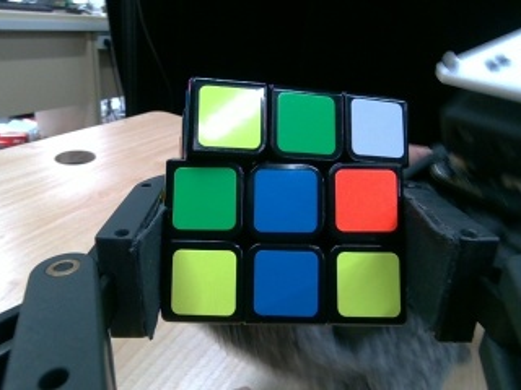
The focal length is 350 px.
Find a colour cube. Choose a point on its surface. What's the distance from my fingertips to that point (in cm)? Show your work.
Where the fingertips would meet: at (272, 215), depth ≈ 11.2 cm
Colour cube: at (282, 234), depth ≈ 9.0 cm
Forward = object depth − fingertip depth = 9.0 − 11.2 = -2.2 cm
Right of the fingertips ≈ 0.0 cm
Down from the fingertips ≈ 0.4 cm
Straight-line distance = √(forward² + right² + down²) = √((-2.2)² + 0.0² + 0.4²) = 2.2 cm
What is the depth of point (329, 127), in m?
0.091
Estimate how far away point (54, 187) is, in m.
0.386
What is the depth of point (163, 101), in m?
1.480
